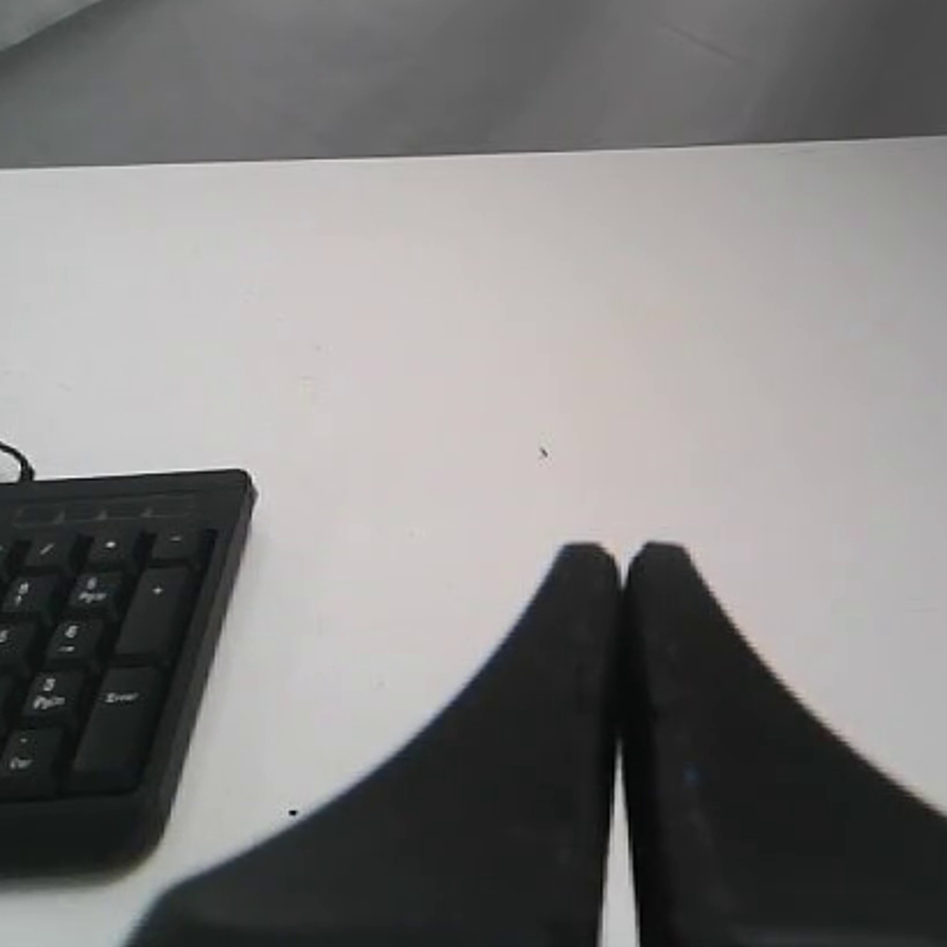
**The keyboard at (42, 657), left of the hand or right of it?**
left

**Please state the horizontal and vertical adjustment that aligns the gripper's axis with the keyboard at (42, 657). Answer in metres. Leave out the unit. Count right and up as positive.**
[-0.159, -0.116]

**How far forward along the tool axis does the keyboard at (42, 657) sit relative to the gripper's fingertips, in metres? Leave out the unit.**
0.176

